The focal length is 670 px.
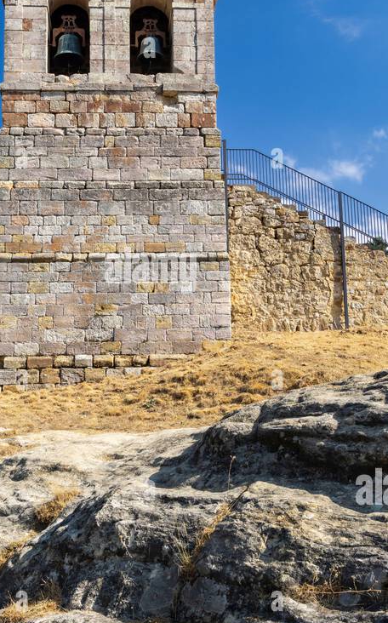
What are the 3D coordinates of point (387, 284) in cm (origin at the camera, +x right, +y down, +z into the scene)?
(564, -79, 1992)

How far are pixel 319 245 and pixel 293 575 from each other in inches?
637

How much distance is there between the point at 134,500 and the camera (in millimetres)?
5694

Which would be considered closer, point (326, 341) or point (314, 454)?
point (314, 454)

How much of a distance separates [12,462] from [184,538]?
342 centimetres

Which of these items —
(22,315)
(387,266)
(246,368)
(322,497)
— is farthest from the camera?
(387,266)

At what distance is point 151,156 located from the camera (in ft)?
50.8

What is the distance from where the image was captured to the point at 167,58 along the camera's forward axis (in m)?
16.5

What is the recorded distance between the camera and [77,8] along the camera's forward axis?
16527 millimetres

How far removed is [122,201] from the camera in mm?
15161

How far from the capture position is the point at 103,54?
15.8 m

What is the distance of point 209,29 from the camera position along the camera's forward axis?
16086 mm

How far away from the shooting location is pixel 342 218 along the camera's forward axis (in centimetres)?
2023

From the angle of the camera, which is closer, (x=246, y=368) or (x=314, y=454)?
(x=314, y=454)

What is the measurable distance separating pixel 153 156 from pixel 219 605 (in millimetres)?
12329

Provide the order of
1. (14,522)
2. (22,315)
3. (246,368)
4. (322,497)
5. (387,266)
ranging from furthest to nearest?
(387,266) → (22,315) → (246,368) → (14,522) → (322,497)

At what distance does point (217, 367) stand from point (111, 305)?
3368mm

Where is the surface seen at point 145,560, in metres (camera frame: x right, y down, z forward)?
(-0.38, 1.93, 5.16)

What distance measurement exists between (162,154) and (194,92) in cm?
175

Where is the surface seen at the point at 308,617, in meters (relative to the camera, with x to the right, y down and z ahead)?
(0.71, 1.91, 4.21)

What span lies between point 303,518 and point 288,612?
689 mm

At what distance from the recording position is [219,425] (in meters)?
6.29

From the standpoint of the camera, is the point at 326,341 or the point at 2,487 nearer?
the point at 2,487
